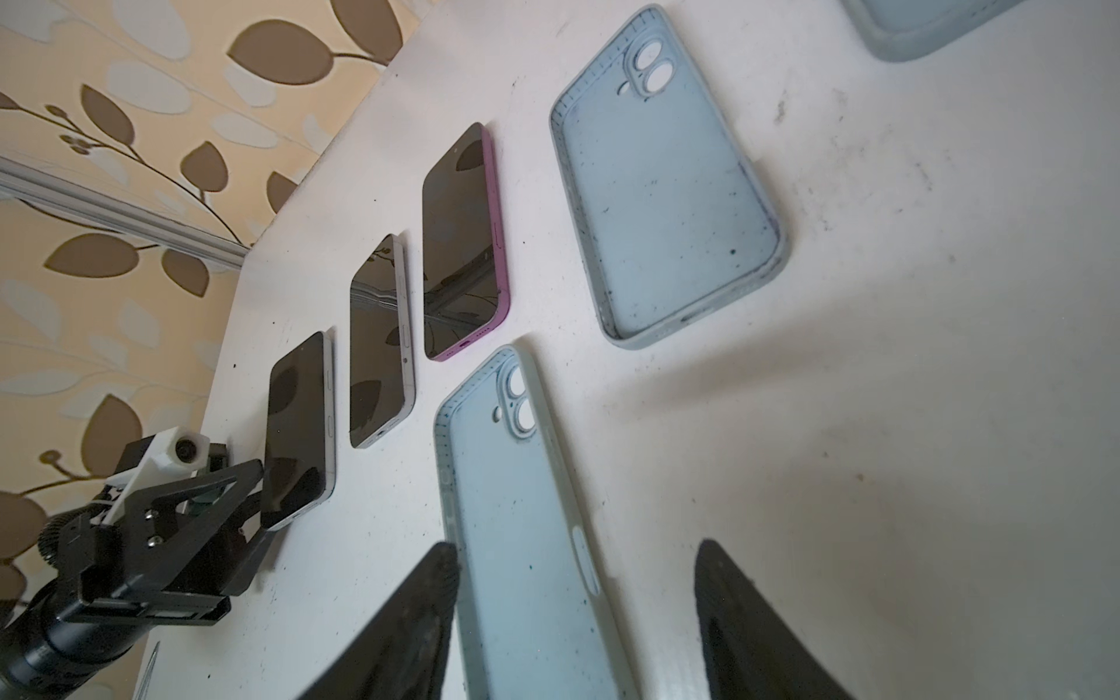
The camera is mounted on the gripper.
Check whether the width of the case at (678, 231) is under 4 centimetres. No.
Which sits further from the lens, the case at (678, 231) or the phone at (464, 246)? The phone.
